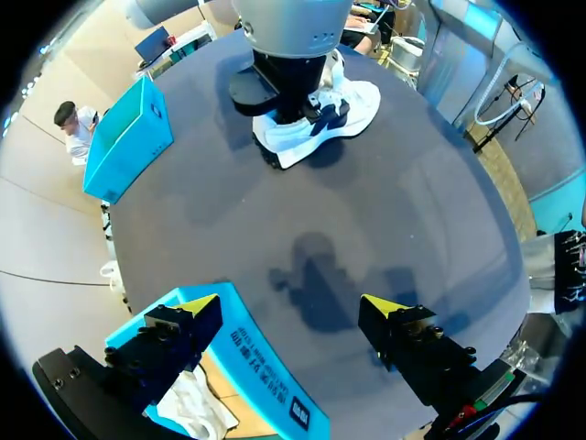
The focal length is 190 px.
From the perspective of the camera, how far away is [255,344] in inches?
10.21

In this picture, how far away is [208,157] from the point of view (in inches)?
15.52

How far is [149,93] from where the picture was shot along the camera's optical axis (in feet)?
1.242

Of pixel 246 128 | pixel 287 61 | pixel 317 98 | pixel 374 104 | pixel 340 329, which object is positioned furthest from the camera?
pixel 246 128

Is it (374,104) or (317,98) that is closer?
(317,98)

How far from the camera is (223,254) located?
0.340 m

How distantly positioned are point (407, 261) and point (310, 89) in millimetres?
310

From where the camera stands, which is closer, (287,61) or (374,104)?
(287,61)

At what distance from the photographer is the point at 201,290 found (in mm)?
234

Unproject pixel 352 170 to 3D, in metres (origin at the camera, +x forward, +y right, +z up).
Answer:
(0.337, 0.114, 0.100)

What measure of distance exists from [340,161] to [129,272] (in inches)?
22.88

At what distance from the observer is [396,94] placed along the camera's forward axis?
14.25 inches

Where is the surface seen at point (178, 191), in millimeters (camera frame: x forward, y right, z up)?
(389, -263, 76)

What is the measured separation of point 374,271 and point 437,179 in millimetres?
235

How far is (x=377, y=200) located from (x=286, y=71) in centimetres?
25.5

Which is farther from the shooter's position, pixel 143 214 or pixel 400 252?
pixel 143 214

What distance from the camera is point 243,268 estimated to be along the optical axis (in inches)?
12.96

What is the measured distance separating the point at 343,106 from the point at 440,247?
1.024 feet

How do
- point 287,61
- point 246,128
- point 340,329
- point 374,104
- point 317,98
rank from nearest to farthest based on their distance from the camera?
point 287,61
point 317,98
point 340,329
point 374,104
point 246,128

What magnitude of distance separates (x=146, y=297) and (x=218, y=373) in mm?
246

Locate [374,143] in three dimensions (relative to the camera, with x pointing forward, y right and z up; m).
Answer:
(0.342, 0.167, 0.163)

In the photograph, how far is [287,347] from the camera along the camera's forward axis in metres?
0.288

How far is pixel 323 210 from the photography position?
33.0 cm
